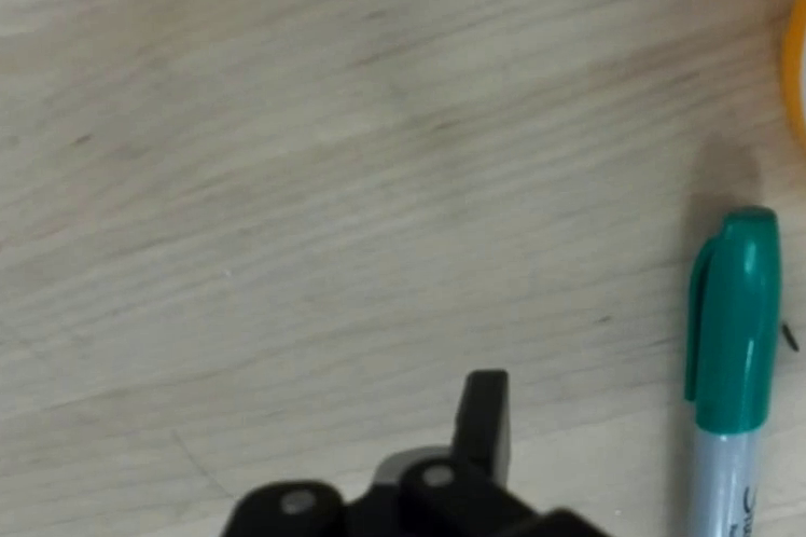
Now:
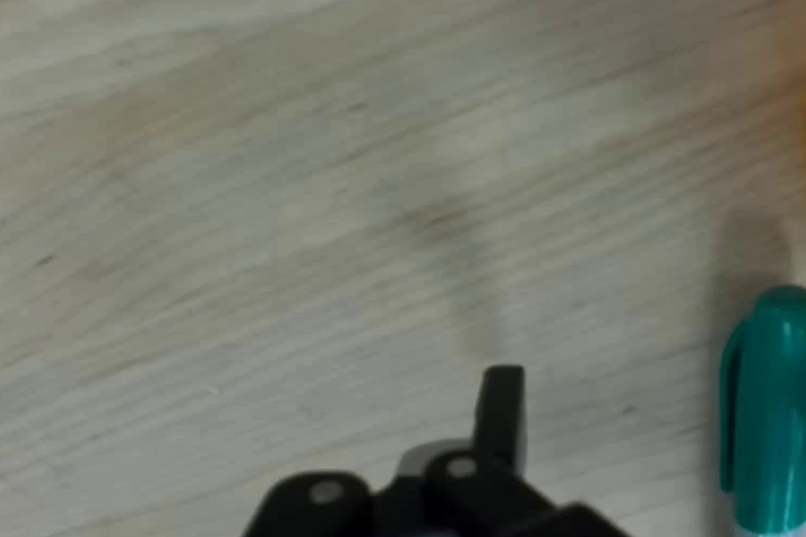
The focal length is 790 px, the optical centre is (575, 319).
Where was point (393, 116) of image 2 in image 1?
[409, 26]
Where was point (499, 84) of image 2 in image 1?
[506, 2]
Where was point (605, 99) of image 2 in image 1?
[601, 23]
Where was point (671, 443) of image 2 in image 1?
[643, 353]
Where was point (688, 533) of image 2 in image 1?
[654, 440]
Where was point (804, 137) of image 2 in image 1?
[779, 71]
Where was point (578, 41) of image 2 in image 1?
out of view
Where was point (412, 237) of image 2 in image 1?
[418, 141]
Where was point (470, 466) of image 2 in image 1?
on the gripper
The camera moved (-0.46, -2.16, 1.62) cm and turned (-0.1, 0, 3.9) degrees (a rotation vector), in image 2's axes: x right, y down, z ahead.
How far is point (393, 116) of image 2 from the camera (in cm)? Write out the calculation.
In image 1: (409, 26)
Lens distortion: small
Corrected for the turn = (409, 26) rotated by (0.1, 0, -3.9) degrees = (389, 36)
Disparity in y = 36 - 116 = -80 px
Pixels from centre = 36 - 319 = -283 px
Depth = (focal length * move down - pixels from centre * move ahead) / disparity = (790 * (-2.16) - (-283) * 1.62) / (-80) = (-1706.4 - (-458.46)) / (-80) = -1247.94 / (-80) = 15.6 cm
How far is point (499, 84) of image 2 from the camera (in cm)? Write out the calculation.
In image 1: (506, 2)
Lens distortion: small
Corrected for the turn = (506, 2) rotated by (0.1, 0, -3.9) degrees = (484, 6)
Disparity in y = 6 - 84 = -78 px
Pixels from centre = 6 - 319 = -313 px
Depth = (focal length * move down - pixels from centre * move ahead) / disparity = (790 * (-2.16) - (-313) * 1.62) / (-78) = (-1706.4 - (-507.06)) / (-78) = -1199.34 / (-78) = 15.4 cm
